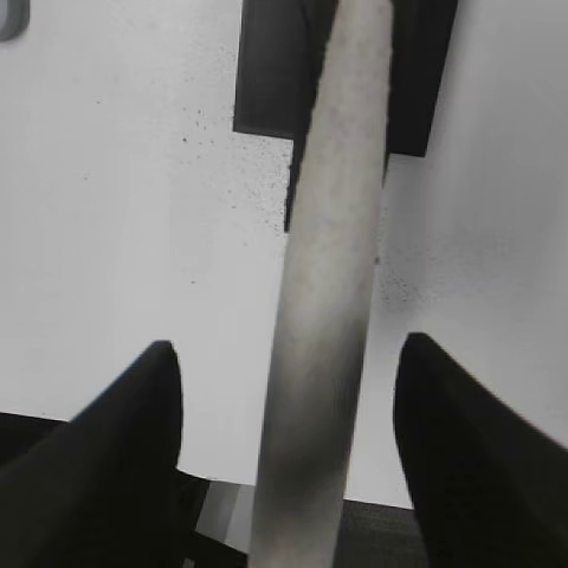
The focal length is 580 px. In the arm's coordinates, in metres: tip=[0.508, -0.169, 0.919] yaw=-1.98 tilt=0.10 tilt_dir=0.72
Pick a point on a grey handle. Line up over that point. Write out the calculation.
Grey handle: at (5, 20)
Spot straight below the gripper: (290, 384)
Offset right in the picture ≈ -0.121 m
Offset up in the picture ≈ 0.070 m
Picture right, in the arm's axes = (cos(yaw), sin(yaw)) = (cos(-1.98), sin(-1.98)) = (-0.398, -0.917)
Picture up, in the arm's axes = (-sin(yaw), cos(yaw)) = (0.917, -0.398)
Move = offset right × picture right + offset up × picture up = -0.121 × (-0.398, -0.917) + 0.070 × (0.917, -0.398) = (0.112, 0.083) m
Target = tip + move = (0.508, -0.169) + (0.112, 0.083) = (0.620, -0.086) m
Length of the move = √(0.112² + 0.083²) = 0.139 m
Lined up to begin with (within 0.02 m)? 0.139 ≥ 0.02, so no
